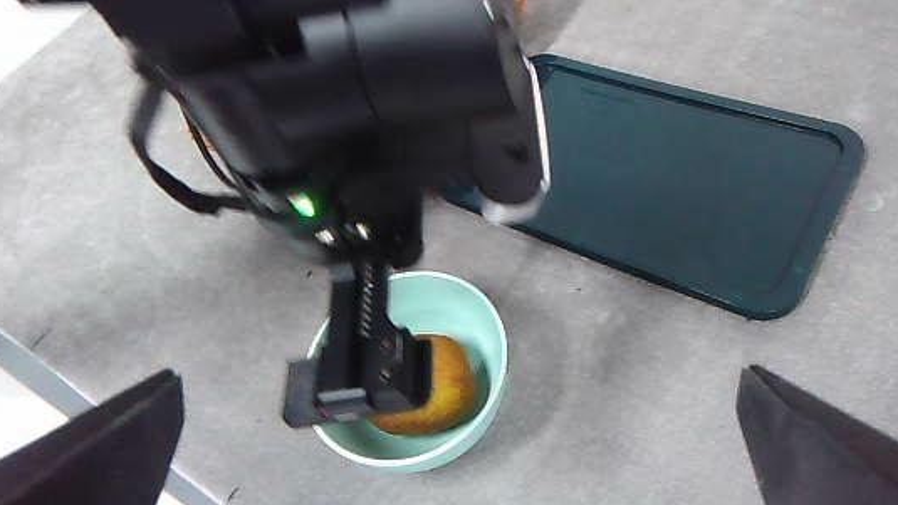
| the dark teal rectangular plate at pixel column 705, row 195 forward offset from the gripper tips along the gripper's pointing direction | 377 millimeters |
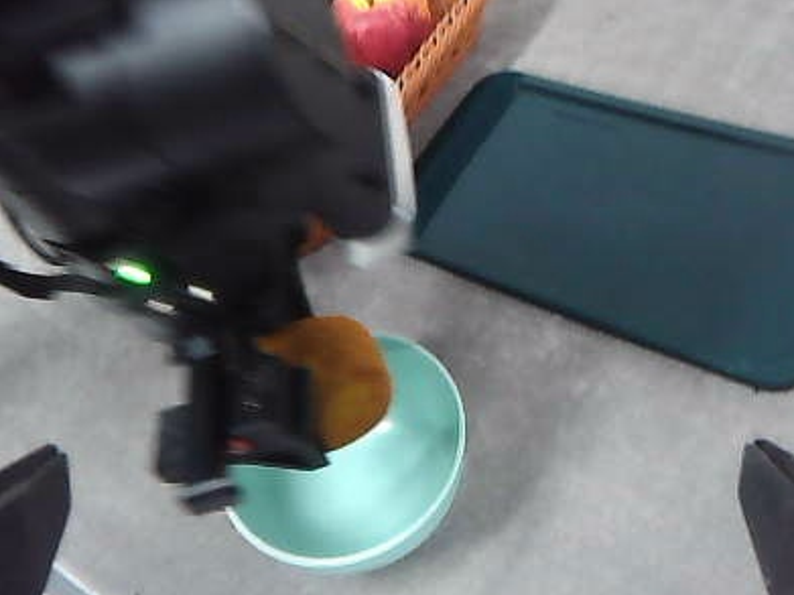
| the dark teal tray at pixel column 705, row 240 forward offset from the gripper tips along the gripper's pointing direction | 376 millimeters |
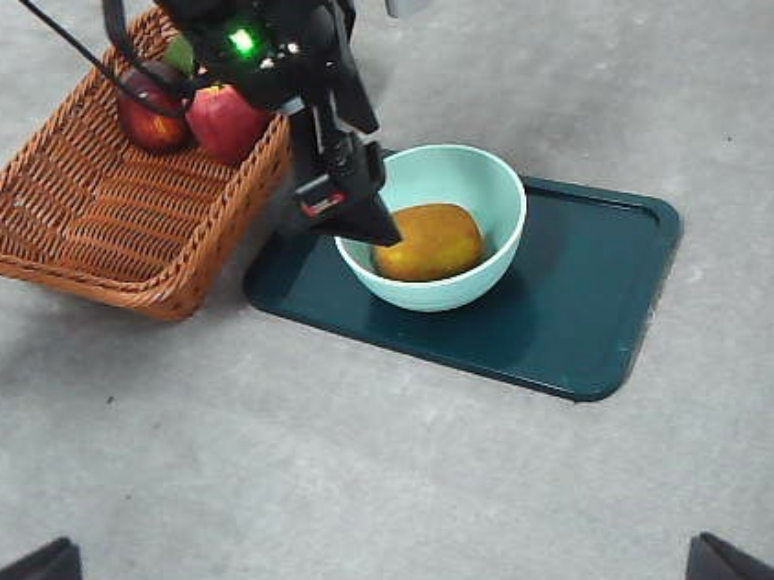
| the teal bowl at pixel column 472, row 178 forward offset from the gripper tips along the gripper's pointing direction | 445 millimeters |
